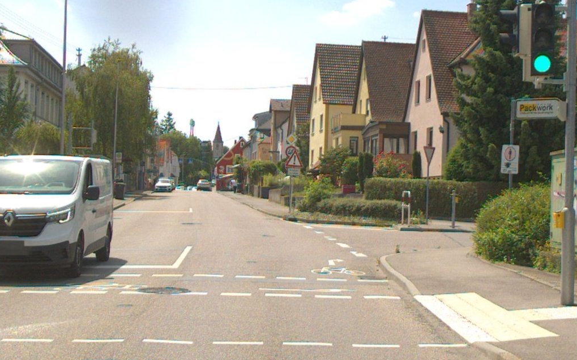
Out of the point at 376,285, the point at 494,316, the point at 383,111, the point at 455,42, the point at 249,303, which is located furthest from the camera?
the point at 383,111

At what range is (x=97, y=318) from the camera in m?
11.0

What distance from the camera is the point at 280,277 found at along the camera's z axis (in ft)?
52.8

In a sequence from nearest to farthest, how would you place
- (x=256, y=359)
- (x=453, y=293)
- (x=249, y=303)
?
(x=256, y=359)
(x=249, y=303)
(x=453, y=293)

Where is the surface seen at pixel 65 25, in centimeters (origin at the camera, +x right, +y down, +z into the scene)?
(-1011, -672, 4165)

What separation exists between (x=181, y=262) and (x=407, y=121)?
38193 mm

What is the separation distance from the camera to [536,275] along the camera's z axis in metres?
15.8

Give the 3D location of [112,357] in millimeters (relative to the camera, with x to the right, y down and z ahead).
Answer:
(-1610, 1557, 8402)

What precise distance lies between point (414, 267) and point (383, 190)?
86.0 feet

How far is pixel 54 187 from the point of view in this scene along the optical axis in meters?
17.1

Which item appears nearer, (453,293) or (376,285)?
(453,293)

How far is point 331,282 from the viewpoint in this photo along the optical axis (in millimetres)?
15311

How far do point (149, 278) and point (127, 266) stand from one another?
2.44 m

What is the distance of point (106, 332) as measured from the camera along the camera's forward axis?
389 inches

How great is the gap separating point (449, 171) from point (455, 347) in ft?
102

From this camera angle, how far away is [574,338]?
8984mm

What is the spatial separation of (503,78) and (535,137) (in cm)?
334

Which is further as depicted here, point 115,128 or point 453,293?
point 115,128

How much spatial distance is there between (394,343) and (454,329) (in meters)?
1.08

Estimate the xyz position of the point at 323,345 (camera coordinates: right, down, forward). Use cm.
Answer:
(35, 159, 918)

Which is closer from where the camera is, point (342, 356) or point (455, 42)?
point (342, 356)

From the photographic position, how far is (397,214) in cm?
3631

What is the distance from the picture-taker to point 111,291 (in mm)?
13758
